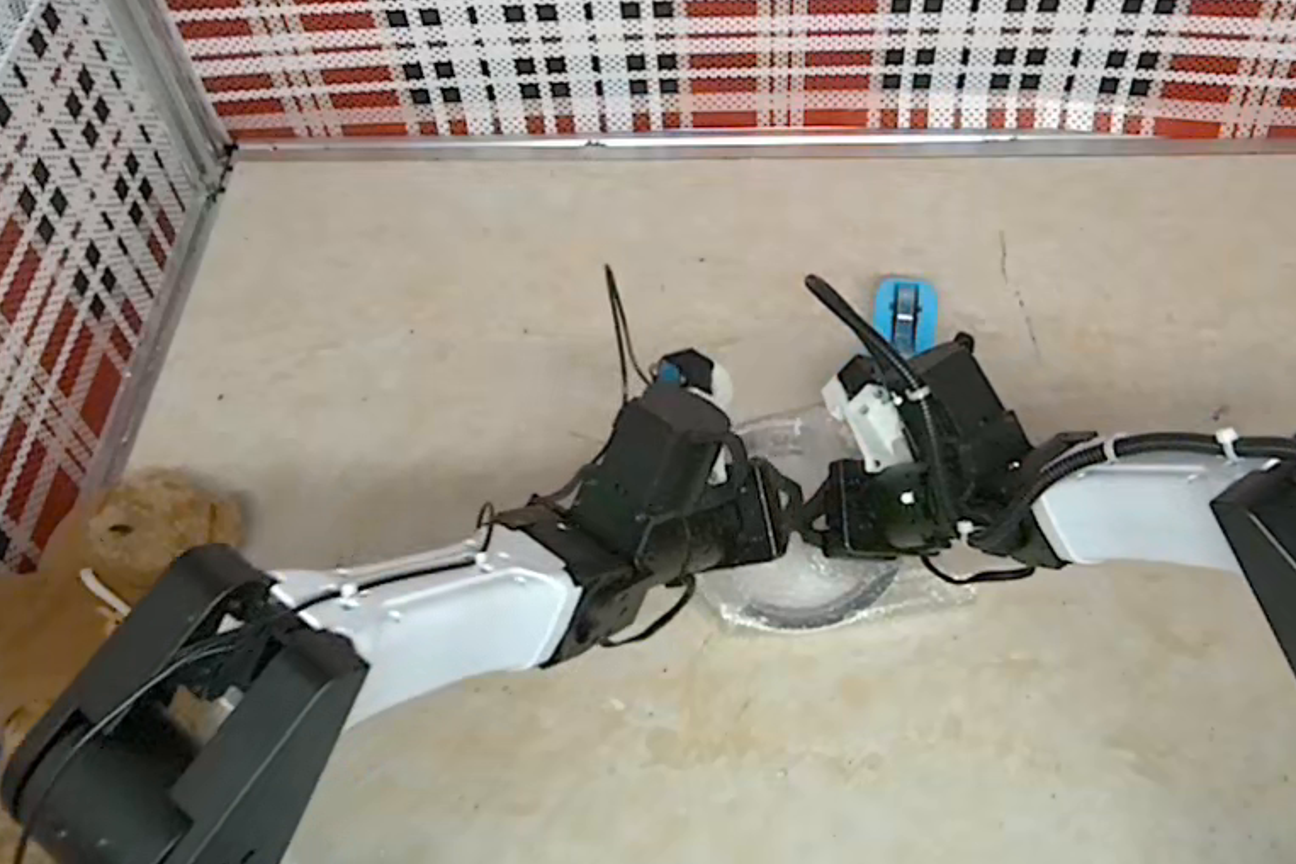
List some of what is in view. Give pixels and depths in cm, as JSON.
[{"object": "blue tape dispenser", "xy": [906, 313], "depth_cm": 104.9}]
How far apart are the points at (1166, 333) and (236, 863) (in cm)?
86.7
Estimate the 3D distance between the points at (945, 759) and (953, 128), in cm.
65.0
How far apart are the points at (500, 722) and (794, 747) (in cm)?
20.9
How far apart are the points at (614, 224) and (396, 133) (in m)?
0.268
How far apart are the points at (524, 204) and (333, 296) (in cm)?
19.1
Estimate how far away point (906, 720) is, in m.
0.879
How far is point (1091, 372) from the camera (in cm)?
107.8
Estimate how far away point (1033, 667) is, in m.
0.902
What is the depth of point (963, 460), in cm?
78.8
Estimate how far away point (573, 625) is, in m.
0.653
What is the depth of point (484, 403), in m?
1.050
